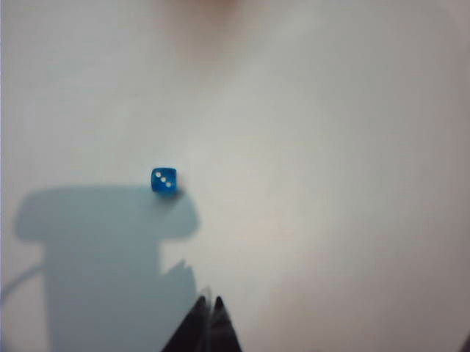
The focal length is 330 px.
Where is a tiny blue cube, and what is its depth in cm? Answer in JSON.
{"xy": [164, 176], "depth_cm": 16.1}
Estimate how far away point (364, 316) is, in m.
0.174
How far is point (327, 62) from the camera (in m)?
0.191
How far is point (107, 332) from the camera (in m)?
0.159
